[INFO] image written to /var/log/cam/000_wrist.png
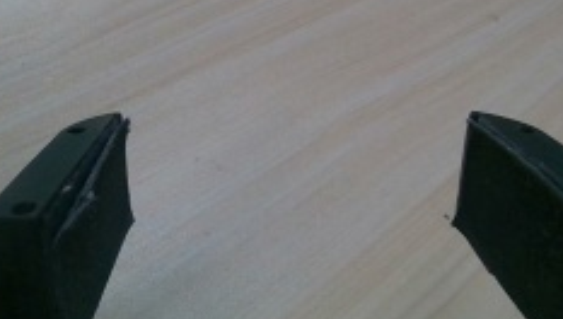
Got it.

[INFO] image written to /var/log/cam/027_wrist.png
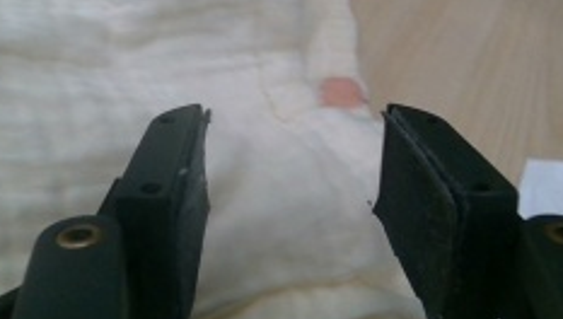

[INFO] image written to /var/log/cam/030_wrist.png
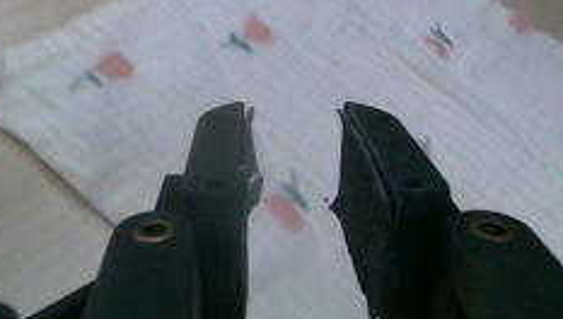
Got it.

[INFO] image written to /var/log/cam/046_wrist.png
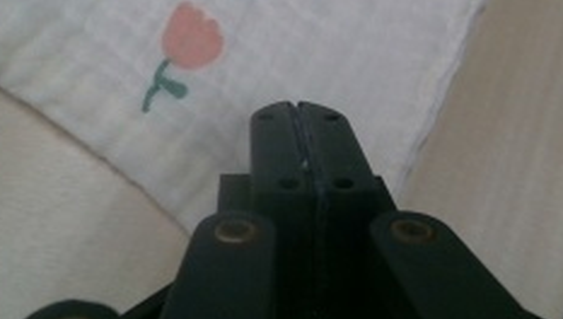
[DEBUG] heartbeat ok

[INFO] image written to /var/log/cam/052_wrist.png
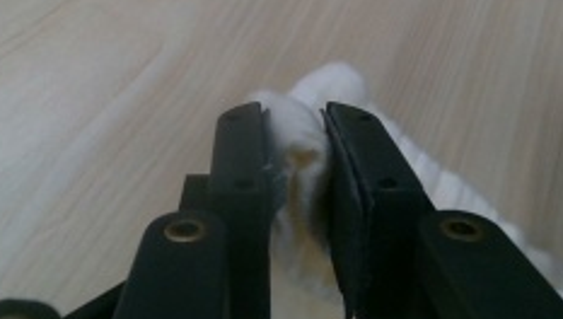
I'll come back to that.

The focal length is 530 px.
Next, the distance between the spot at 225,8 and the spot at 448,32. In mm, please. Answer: 100 mm
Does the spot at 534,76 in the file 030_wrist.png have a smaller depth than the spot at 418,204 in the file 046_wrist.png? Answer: no
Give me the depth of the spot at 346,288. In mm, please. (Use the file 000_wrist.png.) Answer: 165 mm
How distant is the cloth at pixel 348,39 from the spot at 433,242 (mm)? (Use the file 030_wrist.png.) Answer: 216 mm
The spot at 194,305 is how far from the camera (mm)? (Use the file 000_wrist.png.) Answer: 147 mm
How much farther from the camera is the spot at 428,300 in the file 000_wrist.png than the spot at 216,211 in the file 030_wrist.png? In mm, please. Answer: 95 mm
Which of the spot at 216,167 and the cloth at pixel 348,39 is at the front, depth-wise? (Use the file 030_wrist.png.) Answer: the spot at 216,167
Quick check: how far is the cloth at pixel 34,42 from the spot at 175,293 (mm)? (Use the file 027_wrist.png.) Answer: 112 mm
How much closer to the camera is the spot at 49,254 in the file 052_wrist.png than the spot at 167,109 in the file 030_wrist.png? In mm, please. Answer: 103 mm
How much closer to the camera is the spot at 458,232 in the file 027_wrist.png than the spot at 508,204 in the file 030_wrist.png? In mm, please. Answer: 177 mm
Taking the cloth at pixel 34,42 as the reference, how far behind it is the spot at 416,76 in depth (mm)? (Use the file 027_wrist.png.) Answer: 36 mm
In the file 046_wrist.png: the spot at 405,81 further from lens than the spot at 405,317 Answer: yes
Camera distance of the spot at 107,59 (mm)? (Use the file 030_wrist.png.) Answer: 226 mm
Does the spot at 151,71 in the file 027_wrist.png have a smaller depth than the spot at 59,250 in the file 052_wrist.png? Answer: no
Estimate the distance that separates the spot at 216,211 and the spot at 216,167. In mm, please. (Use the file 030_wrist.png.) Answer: 7 mm
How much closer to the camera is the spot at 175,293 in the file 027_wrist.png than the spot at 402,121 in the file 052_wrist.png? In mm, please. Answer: 113 mm
